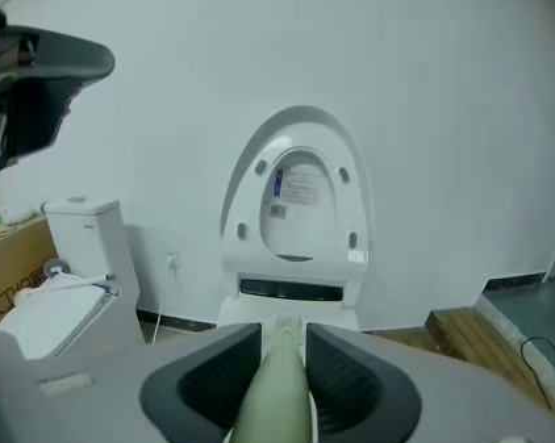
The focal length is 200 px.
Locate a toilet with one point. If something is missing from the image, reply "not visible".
(299,209)
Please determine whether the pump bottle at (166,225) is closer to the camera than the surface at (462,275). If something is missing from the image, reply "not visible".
not visible
